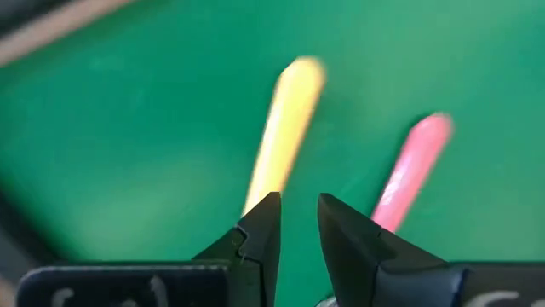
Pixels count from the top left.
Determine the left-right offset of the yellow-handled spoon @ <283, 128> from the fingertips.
Left: 0.5 cm.
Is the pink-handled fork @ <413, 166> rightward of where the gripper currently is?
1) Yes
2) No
1
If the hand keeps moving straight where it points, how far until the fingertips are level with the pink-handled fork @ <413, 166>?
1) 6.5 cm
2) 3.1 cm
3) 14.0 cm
1
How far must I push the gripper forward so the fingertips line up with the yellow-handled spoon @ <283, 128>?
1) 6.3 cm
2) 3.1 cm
1
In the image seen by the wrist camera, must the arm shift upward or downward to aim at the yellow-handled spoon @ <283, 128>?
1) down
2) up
2
